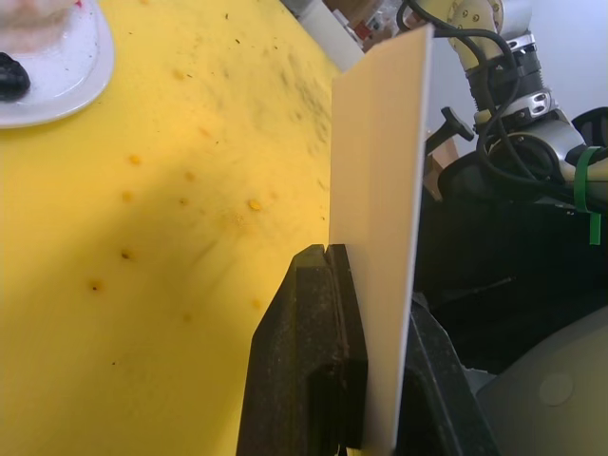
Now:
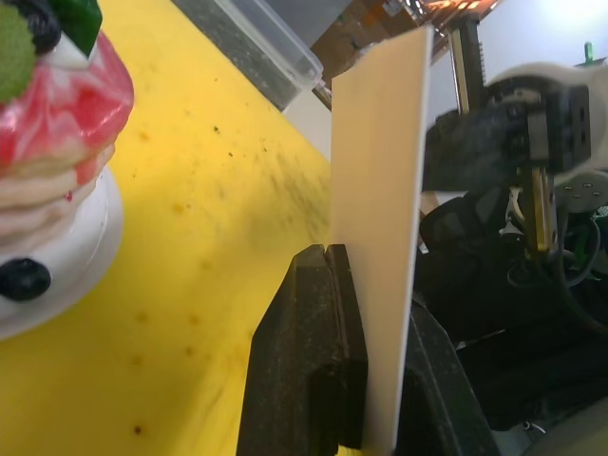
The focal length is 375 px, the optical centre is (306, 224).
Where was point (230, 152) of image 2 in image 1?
[237, 39]
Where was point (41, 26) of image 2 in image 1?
out of view
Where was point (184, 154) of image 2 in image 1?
[187, 27]
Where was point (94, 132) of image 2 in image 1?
out of view
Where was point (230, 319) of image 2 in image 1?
[229, 185]
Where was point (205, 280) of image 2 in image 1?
[204, 145]
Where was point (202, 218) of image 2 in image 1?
[204, 90]
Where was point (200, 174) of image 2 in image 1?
[204, 50]
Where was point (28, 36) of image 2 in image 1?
out of view
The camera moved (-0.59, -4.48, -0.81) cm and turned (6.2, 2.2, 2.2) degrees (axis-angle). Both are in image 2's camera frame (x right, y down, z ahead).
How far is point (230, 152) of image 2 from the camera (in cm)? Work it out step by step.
In image 1: (237, 39)
Lens distortion: small
Corrected for the turn = (237, 39) rotated by (-6.2, -2.2, -2.2) degrees = (219, 89)
Parallax in y = 89 − 152 = -63 px
Pixels from centre = 89 − 224 = -135 px
Depth = (focal length × move down − pixels from centre × move ahead) / parallax = (375 × (-4.48) − (-135) × (-0.81)) / (-63) = (-1680 − 109.35) / (-63) = -1789.35 / (-63) = 28.4 cm
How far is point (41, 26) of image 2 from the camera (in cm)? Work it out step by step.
In image 1: out of view, so can't triangulate
Depth by eye ≈ 8.6 cm
